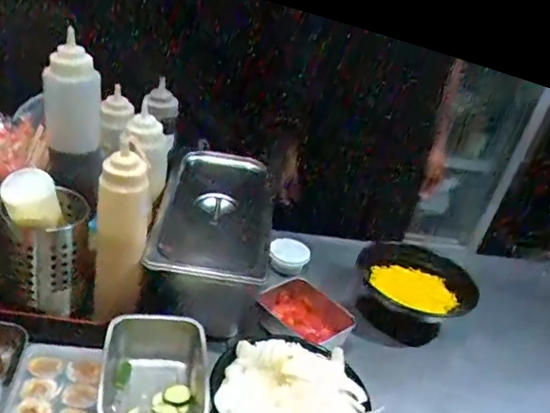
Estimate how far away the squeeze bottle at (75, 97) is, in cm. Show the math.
Edge pixels: (71, 26), (71, 153)
Actual size ~ 17.8 cm
Size in pixels = 153 - 26 = 127 px
Focal length ~ 530 px
Depth = focal length * actual size / size in pixels = 530 * 17.8 / 127 = 74.3 cm
